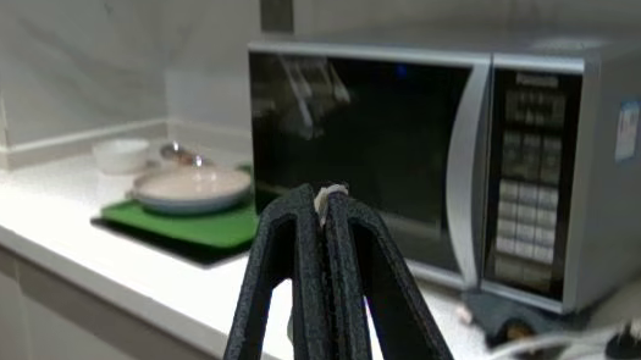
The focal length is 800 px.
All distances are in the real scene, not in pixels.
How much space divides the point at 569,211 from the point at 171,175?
2.346 feet

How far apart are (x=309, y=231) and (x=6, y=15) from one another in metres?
1.598

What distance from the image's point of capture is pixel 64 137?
1.673 metres

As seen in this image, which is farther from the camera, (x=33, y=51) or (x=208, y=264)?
(x=33, y=51)

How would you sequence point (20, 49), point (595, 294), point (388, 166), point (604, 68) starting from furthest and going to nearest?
point (20, 49) → point (388, 166) → point (595, 294) → point (604, 68)

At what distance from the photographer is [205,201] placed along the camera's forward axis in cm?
120.2

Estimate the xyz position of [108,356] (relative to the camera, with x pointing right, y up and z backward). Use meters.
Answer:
(-0.316, -0.264, -1.154)

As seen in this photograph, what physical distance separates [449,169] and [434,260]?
0.127 meters

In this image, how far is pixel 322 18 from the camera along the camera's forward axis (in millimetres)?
1467

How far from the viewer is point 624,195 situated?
88.9cm

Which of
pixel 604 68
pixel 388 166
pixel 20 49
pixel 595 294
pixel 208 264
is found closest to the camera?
pixel 604 68

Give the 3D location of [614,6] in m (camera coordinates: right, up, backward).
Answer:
(0.384, 0.224, -1.111)

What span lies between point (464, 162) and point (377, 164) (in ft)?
0.452

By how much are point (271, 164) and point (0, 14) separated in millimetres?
764

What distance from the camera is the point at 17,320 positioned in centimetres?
137.4

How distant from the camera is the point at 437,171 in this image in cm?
90.9

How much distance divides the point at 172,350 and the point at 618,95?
23.65 inches

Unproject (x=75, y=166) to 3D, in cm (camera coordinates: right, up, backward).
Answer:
(-50.1, 2.7, -161.0)

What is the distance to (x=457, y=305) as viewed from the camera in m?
0.934

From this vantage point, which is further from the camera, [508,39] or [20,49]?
[20,49]

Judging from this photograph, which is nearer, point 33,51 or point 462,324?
point 462,324

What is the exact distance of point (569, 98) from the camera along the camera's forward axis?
79.6 cm

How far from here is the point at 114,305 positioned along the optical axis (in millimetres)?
1101
